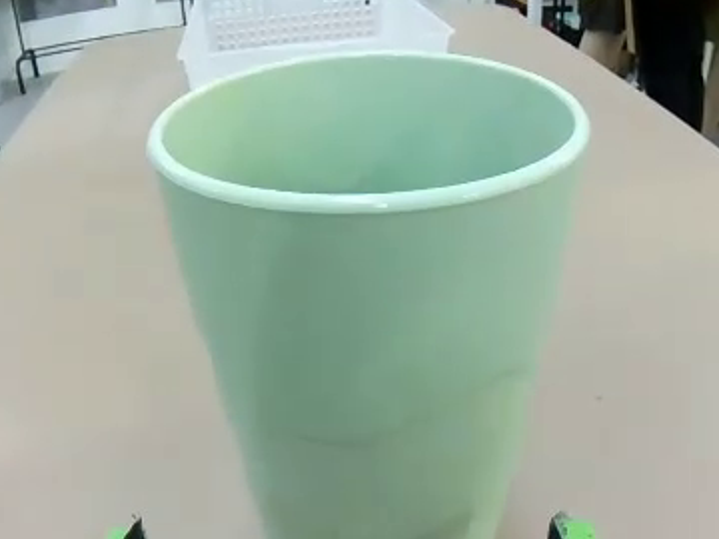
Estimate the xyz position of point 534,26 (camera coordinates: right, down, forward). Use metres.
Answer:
(0.218, -0.305, 0.859)

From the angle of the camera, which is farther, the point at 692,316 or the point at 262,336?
the point at 692,316

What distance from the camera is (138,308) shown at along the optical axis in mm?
368

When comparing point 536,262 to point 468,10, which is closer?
point 536,262

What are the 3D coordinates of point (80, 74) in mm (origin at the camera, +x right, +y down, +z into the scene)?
(-321, -230, 783)

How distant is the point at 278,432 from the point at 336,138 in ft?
0.255

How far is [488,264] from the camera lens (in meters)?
0.119

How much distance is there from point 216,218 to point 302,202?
0.054ft

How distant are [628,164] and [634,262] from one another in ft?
0.456

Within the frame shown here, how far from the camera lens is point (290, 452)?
5.73 inches

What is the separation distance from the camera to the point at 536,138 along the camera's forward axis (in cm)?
15.8

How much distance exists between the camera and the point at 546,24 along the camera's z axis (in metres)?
2.781

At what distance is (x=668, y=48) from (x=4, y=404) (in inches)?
73.65

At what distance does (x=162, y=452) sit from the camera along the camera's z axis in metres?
0.280

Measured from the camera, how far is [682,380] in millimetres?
303

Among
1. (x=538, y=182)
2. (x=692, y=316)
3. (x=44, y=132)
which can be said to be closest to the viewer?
(x=538, y=182)

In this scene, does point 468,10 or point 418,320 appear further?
point 468,10

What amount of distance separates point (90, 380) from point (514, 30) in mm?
698

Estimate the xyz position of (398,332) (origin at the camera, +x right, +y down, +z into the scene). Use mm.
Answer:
(7, 11, 122)

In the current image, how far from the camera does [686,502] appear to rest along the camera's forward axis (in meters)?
0.244

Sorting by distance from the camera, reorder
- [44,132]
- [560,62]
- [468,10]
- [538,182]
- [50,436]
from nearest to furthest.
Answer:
[538,182] → [50,436] → [44,132] → [560,62] → [468,10]

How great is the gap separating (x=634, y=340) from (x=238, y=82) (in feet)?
0.785

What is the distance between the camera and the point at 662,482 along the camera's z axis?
254 mm
